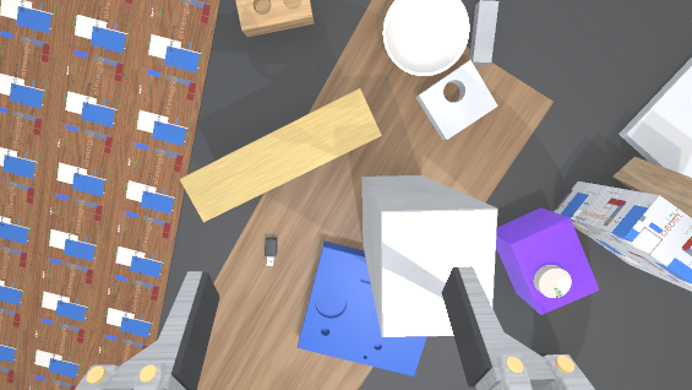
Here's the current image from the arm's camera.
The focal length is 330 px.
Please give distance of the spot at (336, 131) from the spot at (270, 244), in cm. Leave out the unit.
17.4
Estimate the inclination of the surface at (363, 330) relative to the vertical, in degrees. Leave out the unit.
90
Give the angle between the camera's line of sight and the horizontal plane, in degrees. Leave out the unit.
80
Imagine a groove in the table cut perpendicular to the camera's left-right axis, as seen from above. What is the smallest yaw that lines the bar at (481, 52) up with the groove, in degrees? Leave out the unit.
8
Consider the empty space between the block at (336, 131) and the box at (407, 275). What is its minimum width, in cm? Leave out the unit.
3.7
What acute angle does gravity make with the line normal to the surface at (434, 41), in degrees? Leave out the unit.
0
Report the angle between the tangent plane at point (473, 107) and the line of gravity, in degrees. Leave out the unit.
90
